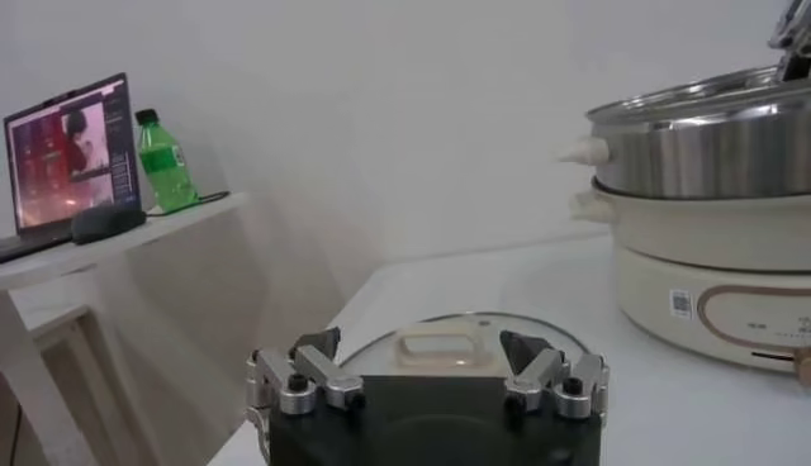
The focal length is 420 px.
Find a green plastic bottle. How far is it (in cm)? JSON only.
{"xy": [166, 160], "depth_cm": 67.4}
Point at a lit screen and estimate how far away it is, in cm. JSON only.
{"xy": [70, 152], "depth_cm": 81.3}
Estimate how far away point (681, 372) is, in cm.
35.7
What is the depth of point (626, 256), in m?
0.409
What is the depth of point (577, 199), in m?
0.463
